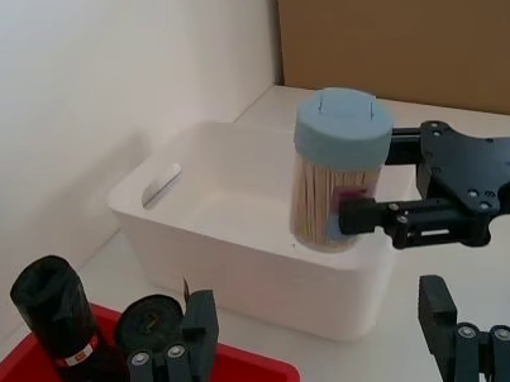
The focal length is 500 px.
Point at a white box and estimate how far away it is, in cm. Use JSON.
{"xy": [246, 247], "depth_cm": 44.5}
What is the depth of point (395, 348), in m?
0.47
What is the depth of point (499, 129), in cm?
79.7
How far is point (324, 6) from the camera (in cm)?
86.9
